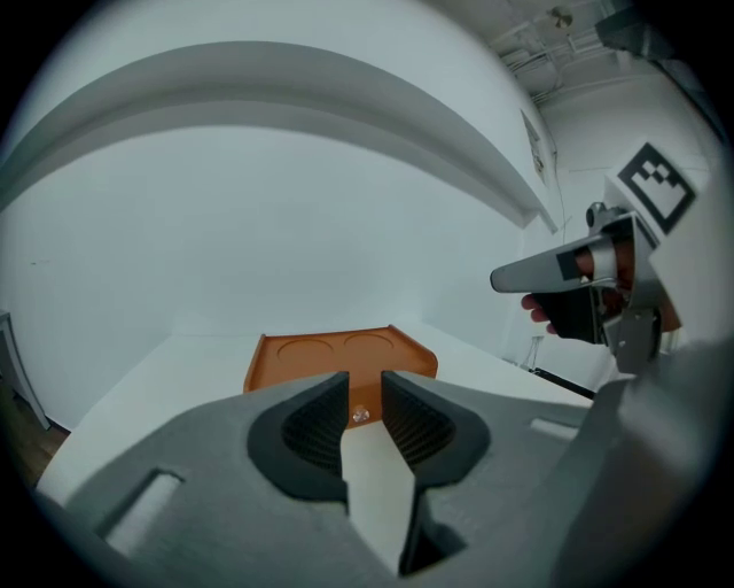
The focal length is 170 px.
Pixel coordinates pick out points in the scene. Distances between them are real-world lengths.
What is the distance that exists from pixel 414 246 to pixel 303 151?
43.3cm

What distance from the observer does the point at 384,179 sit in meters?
0.469

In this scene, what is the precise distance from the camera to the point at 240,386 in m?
0.227

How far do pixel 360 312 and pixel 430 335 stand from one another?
0.221 metres

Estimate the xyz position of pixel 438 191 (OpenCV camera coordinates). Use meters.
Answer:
(0.261, -0.376, 0.561)

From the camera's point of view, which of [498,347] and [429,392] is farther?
[498,347]

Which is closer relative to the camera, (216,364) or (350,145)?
(216,364)

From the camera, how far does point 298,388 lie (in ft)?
0.276

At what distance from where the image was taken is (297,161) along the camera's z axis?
1.184 ft

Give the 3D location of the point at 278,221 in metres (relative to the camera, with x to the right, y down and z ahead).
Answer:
(-0.218, -0.174, 0.374)

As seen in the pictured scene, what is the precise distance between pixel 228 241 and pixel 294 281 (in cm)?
18.7

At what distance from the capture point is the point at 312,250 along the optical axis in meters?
0.424

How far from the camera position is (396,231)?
1.690ft

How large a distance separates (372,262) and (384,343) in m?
0.276

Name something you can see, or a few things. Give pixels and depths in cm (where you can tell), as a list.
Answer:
- box [340,355]: 24.5 cm
- knob [359,414]

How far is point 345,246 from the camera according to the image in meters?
0.459

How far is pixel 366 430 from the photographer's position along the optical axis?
191 millimetres

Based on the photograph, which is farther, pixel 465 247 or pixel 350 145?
pixel 465 247
